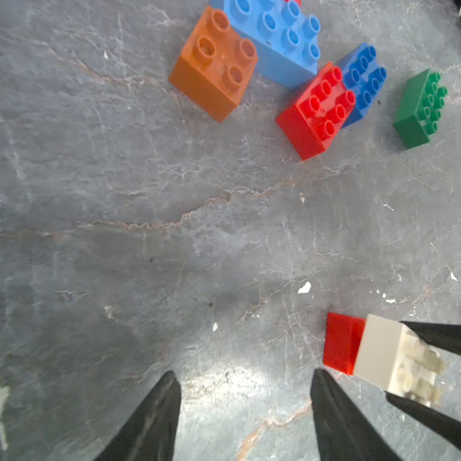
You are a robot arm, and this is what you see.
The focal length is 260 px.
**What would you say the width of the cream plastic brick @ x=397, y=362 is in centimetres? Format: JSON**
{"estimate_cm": 3.1}

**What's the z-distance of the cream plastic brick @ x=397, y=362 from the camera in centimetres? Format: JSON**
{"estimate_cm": 12.7}

